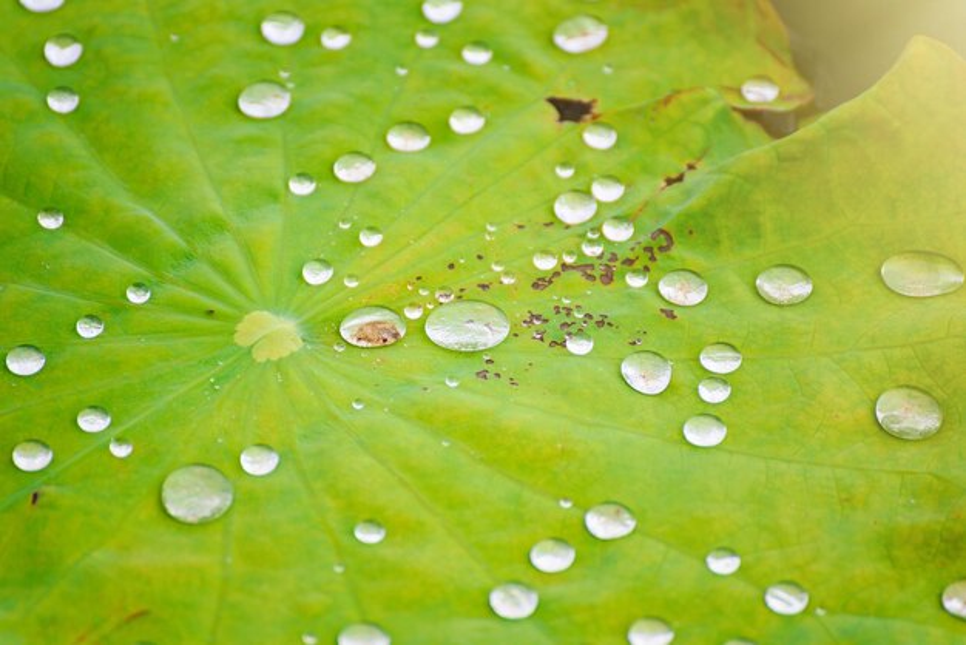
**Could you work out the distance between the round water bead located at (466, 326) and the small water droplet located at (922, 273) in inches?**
Just about 3 inches.

